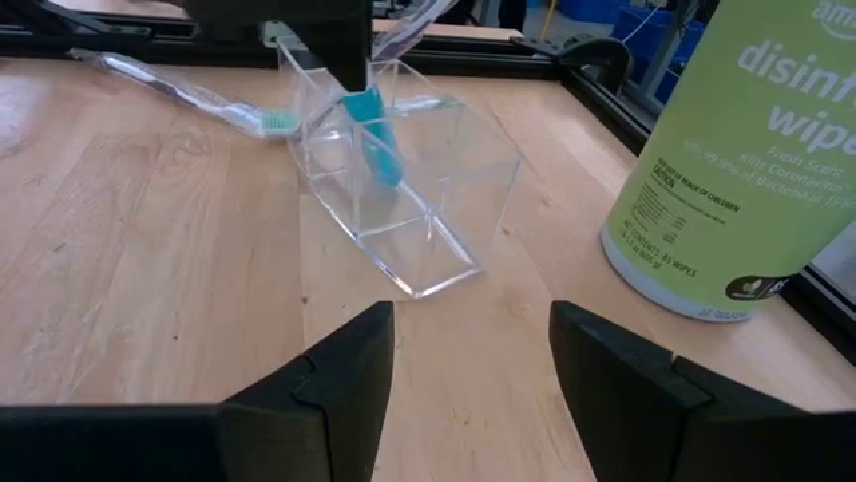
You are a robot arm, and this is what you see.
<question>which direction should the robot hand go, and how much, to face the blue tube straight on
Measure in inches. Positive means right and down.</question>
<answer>[-1.9, -1.7]</answer>
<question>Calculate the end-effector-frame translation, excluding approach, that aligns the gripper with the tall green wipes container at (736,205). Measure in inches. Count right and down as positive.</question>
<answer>[+5.3, +0.0]</answer>
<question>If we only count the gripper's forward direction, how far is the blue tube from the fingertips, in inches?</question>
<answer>6.7</answer>
